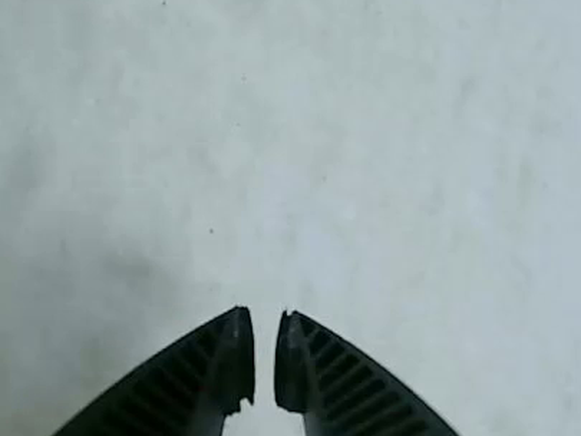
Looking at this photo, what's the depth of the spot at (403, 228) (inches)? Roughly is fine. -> 9 in
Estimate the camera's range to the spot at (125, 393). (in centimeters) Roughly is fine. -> 11 cm
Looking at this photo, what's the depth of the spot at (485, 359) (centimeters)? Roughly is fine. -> 23 cm
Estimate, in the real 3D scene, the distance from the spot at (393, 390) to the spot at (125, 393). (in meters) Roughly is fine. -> 0.04 m
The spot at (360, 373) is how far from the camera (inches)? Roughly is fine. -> 4 in
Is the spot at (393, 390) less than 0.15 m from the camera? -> yes
